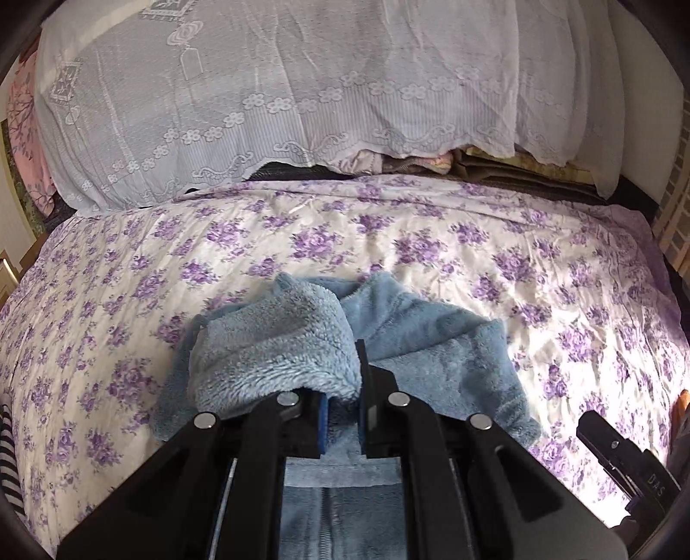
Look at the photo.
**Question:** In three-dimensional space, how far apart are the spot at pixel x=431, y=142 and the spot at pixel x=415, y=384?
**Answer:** about 47.5 centimetres

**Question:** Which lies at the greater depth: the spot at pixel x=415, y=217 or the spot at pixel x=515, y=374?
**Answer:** the spot at pixel x=415, y=217

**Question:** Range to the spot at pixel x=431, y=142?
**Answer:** about 47.5 centimetres

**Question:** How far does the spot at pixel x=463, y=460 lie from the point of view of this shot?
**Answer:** about 5.8 centimetres

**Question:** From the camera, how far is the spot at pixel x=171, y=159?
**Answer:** about 52.8 centimetres

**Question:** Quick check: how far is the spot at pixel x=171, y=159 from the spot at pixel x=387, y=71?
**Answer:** about 55.7 centimetres

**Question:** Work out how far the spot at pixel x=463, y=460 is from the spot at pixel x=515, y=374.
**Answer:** about 21.0 centimetres

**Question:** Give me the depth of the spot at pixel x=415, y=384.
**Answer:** about 22.7 centimetres

